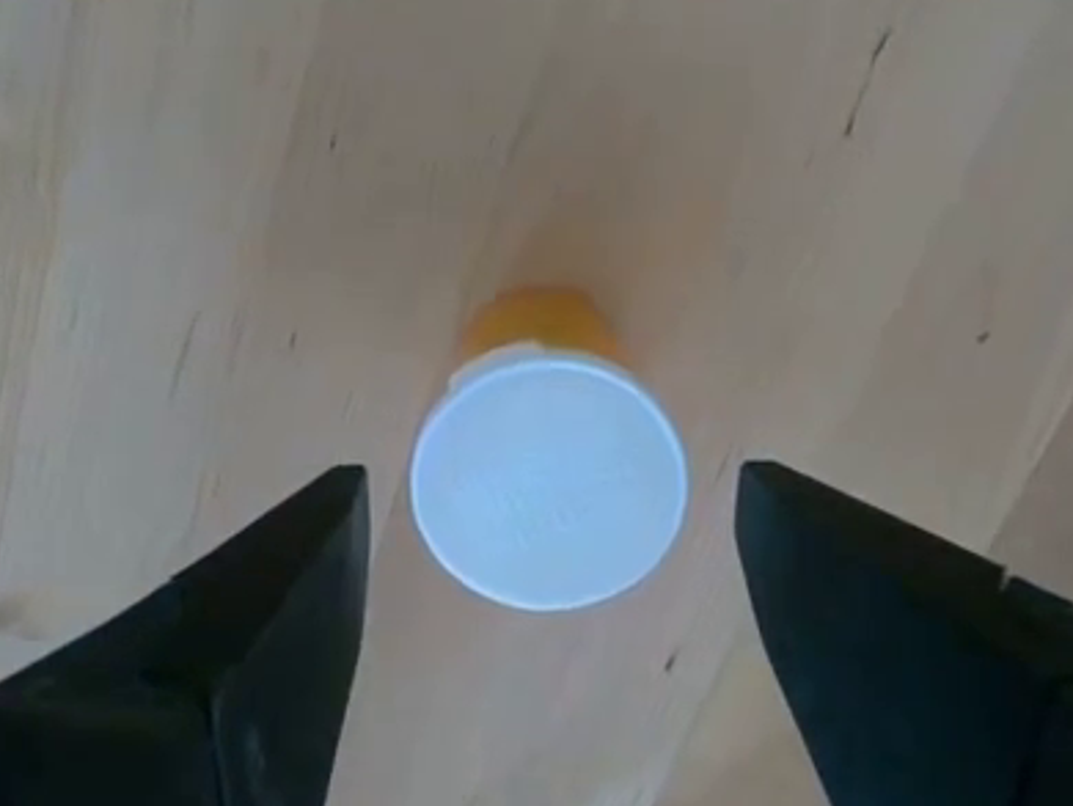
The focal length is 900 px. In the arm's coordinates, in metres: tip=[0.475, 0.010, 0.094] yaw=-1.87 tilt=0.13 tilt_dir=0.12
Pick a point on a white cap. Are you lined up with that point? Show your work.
White cap: at (551, 466)
Where the gripper would land: (532, 428)
Error right in the image ≈ 0.003 m
Error up in the image ≈ -0.006 m
Image right, in the arm's axes = (cos(yaw), sin(yaw)) = (cos(-1.87), sin(-1.87)) = (-0.295, -0.956)
Image up, in the arm's axes = (-sin(yaw), cos(yaw)) = (0.956, -0.295)
Move = error right * image right + error up * image up = 0.003 * (-0.295, -0.956) + (-0.006) * (0.956, -0.295) = (-0.007, -0.001) m
New position = tip + move = (0.475, 0.010) + (-0.007, -0.001) = (0.468, 0.009) m
Distance to move = sqrt((-0.007)^2 + (-0.001)^2) = 0.007 m
Lined up (within 0.02 m)? 0.007 < 0.02, so yes
